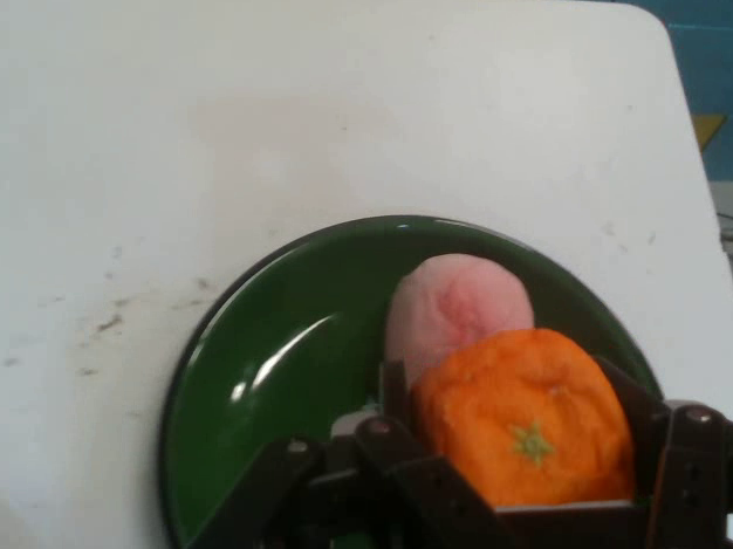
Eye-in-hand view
[request] Depth of the plate at (x=285, y=357) from the viewer?
[reply] 344 mm.
[request] From where the camera is, is the spot at pixel (x=711, y=245) the more distant one compared to the peach at (x=458, y=310)?
[reply] Yep.
[request] Ranking the spot at pixel (x=241, y=459) and the spot at pixel (x=520, y=225) by distance from the camera, which comes out farther?
[reply] The spot at pixel (x=520, y=225).
